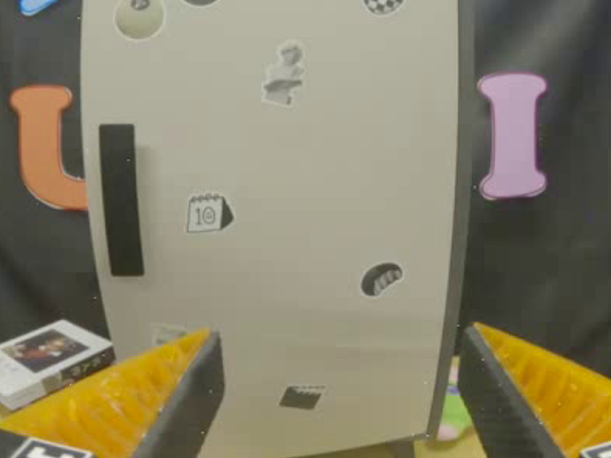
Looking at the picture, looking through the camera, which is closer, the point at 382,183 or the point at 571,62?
the point at 382,183

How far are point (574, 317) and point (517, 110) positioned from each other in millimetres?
649

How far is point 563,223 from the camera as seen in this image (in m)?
1.075

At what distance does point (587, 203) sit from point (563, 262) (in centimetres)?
17.5

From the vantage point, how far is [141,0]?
15.11 inches

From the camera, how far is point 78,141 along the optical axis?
951 millimetres

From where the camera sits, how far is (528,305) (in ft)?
3.775

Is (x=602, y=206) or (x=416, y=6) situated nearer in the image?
(x=416, y=6)

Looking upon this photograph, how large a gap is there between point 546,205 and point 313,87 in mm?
832

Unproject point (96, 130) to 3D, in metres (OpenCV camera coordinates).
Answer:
(-0.192, -0.096, 0.419)

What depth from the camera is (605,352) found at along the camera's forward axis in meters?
1.183

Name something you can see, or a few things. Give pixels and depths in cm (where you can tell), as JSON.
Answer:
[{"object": "small box", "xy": [37, 361], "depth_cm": 78.0}, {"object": "dark vertical bar", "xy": [121, 198]}, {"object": "shoe cabinet door", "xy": [311, 44], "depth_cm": 43.1}]

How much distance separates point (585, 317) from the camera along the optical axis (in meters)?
1.155

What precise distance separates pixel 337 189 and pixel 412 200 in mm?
80

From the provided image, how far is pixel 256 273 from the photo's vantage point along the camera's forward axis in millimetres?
500

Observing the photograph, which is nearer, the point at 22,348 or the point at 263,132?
the point at 263,132

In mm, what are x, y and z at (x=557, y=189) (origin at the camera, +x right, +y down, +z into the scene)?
(582, -85, 1049)

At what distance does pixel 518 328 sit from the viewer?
3.860 feet
